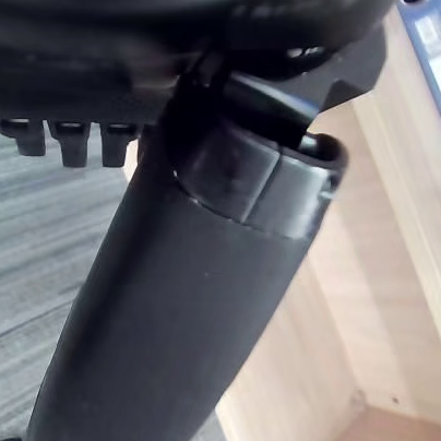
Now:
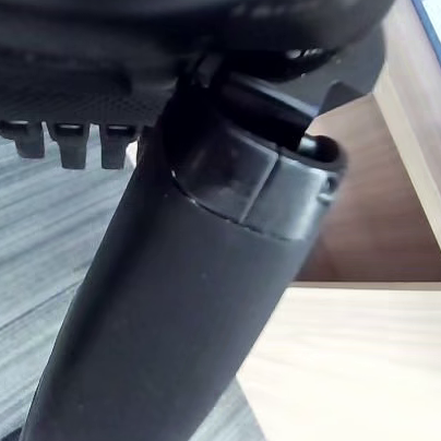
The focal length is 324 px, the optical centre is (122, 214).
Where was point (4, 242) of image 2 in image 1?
out of view
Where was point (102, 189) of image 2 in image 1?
[95, 212]
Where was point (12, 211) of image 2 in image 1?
[3, 227]
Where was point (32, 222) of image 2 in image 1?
[21, 240]
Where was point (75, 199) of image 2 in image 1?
[69, 220]
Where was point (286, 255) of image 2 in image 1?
on the gripper
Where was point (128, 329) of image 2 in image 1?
on the gripper
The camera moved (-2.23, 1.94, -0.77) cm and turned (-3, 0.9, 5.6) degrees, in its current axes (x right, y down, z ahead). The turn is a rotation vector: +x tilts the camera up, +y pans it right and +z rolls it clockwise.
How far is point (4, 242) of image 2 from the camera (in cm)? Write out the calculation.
Same point in image 1: out of view, so can't triangulate
Estimated depth ≈ 56.7 cm
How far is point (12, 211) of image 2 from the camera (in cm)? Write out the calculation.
Same point in image 1: (3, 227)
Lens distortion: small
Corrected for the turn = (3, 227) rotated by (3, -0.9, -5.6) degrees = (-2, 222)
Shift in x = -2 - 12 = -14 px
Pixels from centre = -2 - 122 = -124 px
Depth = (focal length · move right - pixels from centre · move ahead) / shift = (324 · (-2.23) - (-124) · (-0.77)) / (-14) = (-722.52 - 95.48) / (-14) = -818 / (-14) = 58.4 cm
